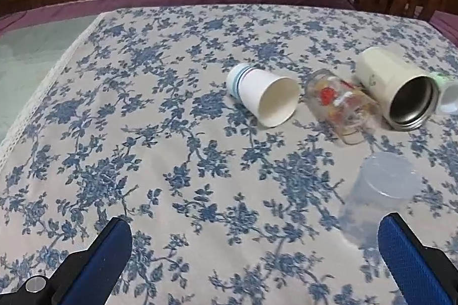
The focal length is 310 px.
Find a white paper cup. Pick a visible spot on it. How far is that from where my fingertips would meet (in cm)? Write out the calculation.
Where the fingertips would meet: pixel (255, 211), depth ≈ 13.1 cm
White paper cup: pixel (271, 97), depth ≈ 38.7 cm
Forward = object depth - fingertip depth = 38.7 - 13.1 = 25.6 cm
Right of the fingertips ≈ 2.0 cm
Down from the fingertips ≈ -7.8 cm
Straight-line distance = √(forward² + right² + down²) = √(25.6² + 2.0² + (-7.8)²) = 26.8 cm
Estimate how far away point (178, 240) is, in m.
0.275
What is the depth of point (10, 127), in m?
0.377
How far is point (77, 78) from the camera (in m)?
0.481
